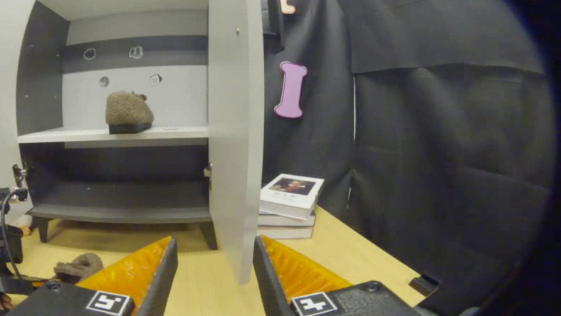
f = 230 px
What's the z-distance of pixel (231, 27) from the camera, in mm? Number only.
234
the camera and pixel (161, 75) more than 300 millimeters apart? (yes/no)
Yes.
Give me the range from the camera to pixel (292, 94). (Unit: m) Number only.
1.034
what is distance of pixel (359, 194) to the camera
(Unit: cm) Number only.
121.0
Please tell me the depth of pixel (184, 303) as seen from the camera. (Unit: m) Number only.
0.300
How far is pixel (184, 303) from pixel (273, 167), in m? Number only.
0.844
